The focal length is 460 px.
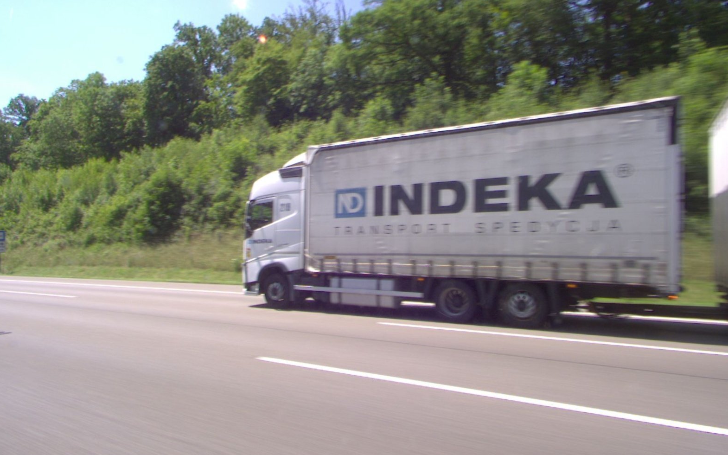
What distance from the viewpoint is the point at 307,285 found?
11.5m

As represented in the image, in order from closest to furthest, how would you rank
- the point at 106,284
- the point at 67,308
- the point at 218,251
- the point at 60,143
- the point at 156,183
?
the point at 67,308 < the point at 106,284 < the point at 218,251 < the point at 156,183 < the point at 60,143

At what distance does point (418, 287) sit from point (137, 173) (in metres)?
39.2

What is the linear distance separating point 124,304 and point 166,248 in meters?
19.4

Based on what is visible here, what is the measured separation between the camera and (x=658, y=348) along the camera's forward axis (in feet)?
23.7

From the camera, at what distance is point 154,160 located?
144ft

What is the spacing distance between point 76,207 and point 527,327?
43233mm

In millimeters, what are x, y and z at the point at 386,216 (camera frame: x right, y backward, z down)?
(506, -10410, -232)

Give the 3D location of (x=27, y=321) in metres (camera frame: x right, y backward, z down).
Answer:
(-7.44, -9.73, 1.99)

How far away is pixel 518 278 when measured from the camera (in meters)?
8.96

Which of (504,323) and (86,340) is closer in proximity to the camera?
(86,340)

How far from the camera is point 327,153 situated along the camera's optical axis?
11.9 m

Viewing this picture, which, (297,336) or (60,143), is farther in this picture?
(60,143)

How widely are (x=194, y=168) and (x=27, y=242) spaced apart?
2027cm

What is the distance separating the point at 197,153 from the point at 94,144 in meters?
28.8

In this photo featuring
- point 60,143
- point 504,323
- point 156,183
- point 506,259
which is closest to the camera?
point 506,259

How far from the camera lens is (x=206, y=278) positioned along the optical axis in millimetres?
25528

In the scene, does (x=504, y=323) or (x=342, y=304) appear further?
(x=342, y=304)

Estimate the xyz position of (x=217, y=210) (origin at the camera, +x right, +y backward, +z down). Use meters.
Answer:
(-10.11, -31.14, -1.14)

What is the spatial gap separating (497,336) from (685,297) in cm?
343

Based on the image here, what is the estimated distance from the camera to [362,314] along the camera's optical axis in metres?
11.0

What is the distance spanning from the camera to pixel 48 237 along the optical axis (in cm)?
4185

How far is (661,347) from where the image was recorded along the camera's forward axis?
24.2ft
